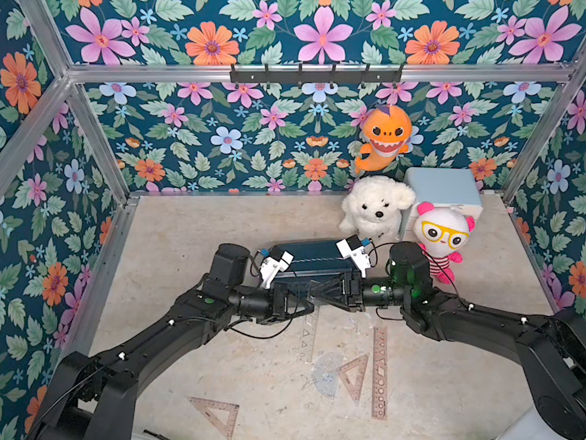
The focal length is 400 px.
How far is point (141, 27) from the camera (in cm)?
88.4
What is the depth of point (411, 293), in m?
0.708
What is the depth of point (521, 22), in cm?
87.6
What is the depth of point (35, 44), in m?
0.872
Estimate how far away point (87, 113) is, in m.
1.028
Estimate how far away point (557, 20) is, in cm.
87.4
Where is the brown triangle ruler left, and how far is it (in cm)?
(204, 406), 84.0 cm
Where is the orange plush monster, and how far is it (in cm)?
(388, 129), 98.7 cm
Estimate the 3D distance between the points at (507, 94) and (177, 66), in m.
0.817
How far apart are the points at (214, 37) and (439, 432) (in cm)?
96.6
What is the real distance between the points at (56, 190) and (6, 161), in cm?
21.7
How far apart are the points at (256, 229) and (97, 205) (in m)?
0.460
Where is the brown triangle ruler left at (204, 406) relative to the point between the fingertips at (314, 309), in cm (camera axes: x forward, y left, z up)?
4.8, 22.6, -21.1
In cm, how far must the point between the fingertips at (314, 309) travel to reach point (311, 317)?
1.7
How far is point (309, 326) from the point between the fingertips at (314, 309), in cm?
3.5
